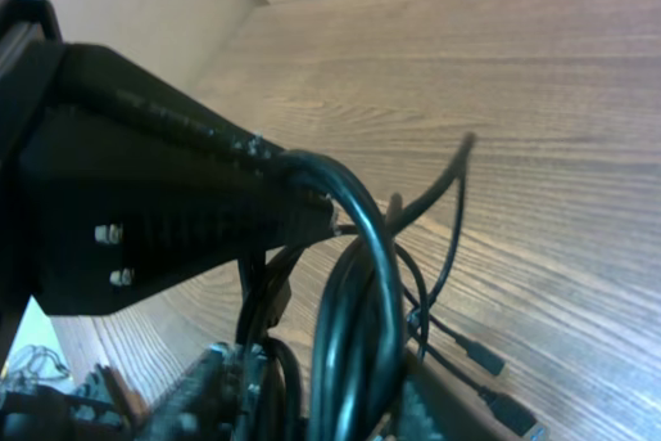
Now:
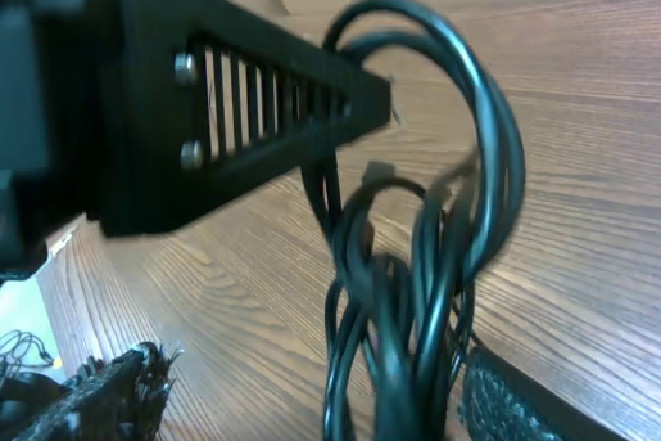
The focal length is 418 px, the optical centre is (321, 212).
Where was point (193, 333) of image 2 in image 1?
[195, 332]
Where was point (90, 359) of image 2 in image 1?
[97, 366]
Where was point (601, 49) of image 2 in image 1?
[584, 7]
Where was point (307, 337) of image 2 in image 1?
[308, 326]
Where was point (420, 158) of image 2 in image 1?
[408, 136]
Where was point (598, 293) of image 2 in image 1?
[597, 256]
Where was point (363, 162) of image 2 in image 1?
[352, 146]
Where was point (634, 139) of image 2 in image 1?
[624, 96]
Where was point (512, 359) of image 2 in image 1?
[514, 330]
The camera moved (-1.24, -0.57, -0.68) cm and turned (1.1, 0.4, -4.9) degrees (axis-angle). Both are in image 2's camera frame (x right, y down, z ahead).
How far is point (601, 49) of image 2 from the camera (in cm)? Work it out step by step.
Same point in image 1: (584, 7)
Lens distortion: small
Corrected for the turn = (584, 7) rotated by (-1.1, -0.4, 4.9) degrees = (594, 40)
Disparity in y = 40 - 49 = -9 px, too small to triangulate
Depth ≈ 45.8 cm
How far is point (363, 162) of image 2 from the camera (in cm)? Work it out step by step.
Same point in image 1: (352, 146)
Lens distortion: small
Corrected for the turn = (352, 146) rotated by (-1.1, -0.4, 4.9) degrees = (354, 157)
Disparity in x = 354 - 363 = -9 px, too small to triangulate
Depth ≈ 54.6 cm
